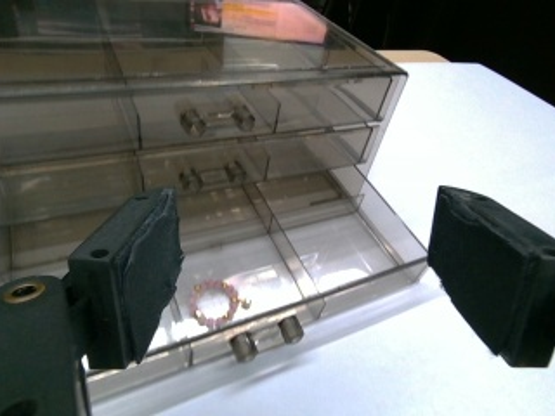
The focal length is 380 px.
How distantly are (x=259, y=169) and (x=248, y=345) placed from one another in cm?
9.8

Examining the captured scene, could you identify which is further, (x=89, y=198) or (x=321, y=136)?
(x=321, y=136)

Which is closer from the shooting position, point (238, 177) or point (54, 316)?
point (54, 316)

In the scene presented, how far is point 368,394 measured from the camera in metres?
0.178

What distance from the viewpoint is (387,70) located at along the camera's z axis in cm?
21.4

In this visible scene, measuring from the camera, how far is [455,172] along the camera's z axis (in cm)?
34.0

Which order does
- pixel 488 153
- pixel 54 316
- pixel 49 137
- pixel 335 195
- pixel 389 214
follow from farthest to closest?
pixel 488 153, pixel 335 195, pixel 389 214, pixel 49 137, pixel 54 316

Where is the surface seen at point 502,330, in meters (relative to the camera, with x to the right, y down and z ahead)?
(0.045, 0.024, 0.074)

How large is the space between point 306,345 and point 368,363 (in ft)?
0.108

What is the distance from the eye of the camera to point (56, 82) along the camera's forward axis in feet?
0.494

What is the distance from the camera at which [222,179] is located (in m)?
0.203

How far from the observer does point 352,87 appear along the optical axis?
20.9cm

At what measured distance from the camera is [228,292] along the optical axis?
0.672 feet

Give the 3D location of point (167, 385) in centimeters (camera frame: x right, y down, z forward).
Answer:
(-4.8, 7.8, 16.4)

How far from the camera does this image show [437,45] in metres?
1.220

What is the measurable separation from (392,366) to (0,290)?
0.582ft

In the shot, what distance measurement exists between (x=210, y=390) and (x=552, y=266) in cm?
14.5

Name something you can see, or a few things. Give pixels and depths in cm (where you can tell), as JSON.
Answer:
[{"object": "small pink ring", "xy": [217, 304]}, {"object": "bottom drawer", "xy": [261, 267], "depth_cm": 22.2}]
